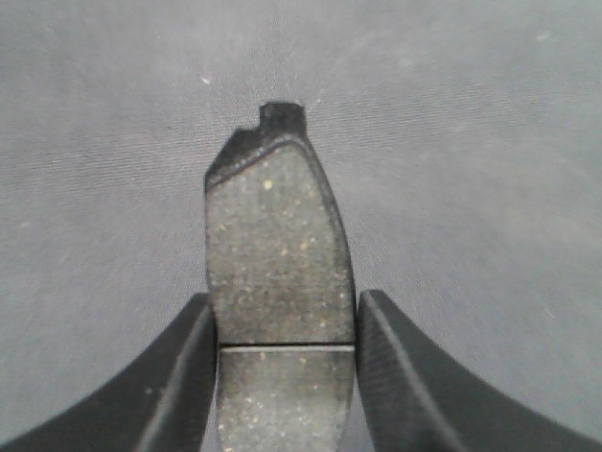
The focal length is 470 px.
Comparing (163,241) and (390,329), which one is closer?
(390,329)

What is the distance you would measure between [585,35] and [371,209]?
0.775 ft

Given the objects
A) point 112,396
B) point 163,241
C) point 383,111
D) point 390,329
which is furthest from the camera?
point 383,111

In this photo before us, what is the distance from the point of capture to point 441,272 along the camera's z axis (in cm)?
31.1

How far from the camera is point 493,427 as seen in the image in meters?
0.07

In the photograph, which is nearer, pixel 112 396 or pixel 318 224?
pixel 112 396

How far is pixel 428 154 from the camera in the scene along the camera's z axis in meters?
0.34

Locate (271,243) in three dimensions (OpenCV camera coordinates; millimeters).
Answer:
(-7, 4, 110)

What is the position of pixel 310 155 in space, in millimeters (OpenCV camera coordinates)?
(2, -17, 111)

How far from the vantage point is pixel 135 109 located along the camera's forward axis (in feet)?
1.09

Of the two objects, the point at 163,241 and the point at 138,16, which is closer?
the point at 163,241

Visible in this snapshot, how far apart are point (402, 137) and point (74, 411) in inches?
11.89

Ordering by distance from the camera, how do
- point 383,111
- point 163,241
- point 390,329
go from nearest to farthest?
point 390,329, point 163,241, point 383,111

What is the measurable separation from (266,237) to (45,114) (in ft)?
0.94

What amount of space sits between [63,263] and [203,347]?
9.17 inches

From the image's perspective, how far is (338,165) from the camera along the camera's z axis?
1.077ft

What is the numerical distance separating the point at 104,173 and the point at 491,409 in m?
0.30

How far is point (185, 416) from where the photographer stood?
7.0cm

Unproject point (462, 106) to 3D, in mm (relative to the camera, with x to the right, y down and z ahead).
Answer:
(119, -89, 351)

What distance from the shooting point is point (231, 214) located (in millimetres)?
109

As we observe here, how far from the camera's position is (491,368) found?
0.29m

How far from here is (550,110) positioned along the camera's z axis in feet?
1.17

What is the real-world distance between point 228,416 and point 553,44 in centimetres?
38.8
